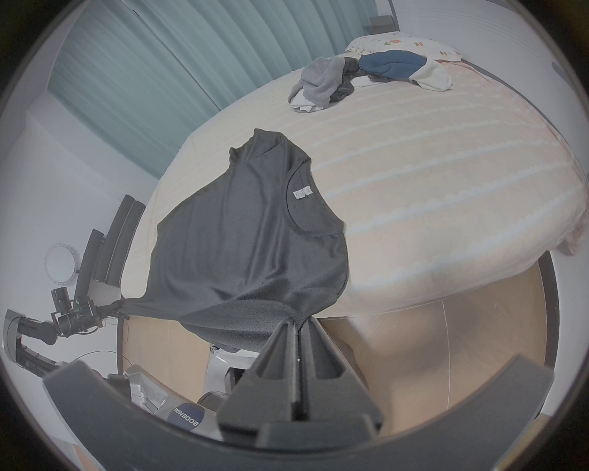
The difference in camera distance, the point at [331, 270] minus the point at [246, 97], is -0.724 m.
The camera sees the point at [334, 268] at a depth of 0.205 m.
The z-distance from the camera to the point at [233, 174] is 0.410 m.
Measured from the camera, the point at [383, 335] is 0.450 m away.
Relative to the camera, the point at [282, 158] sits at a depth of 0.341 m.
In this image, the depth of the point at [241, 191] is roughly 0.361 m.
